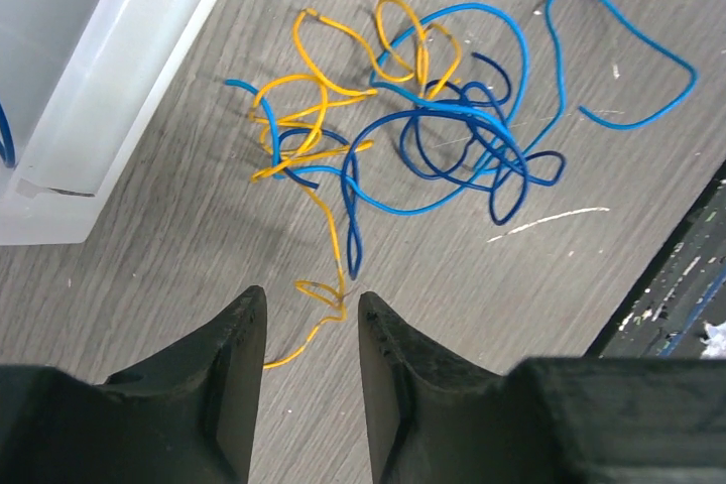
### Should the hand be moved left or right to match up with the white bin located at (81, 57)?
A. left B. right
A. left

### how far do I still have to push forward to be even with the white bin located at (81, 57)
11 mm

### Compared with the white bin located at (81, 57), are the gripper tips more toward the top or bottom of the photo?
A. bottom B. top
A. bottom

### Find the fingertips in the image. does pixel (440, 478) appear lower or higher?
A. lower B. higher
A. lower

